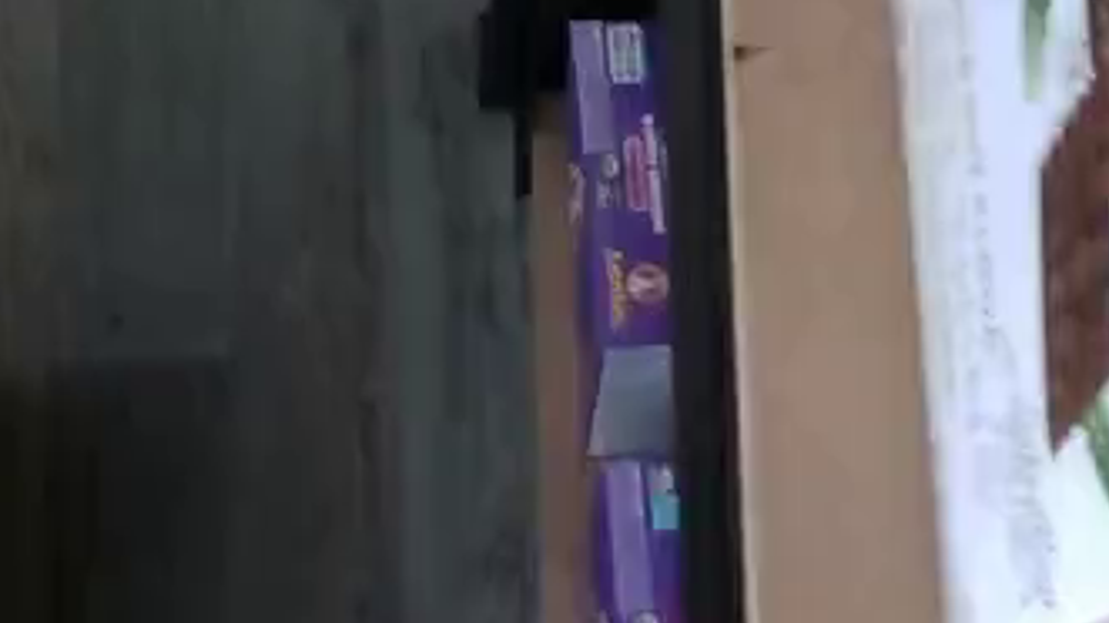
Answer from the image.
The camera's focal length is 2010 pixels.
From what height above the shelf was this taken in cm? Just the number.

29.6

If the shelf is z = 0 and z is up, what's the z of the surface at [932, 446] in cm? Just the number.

0.0

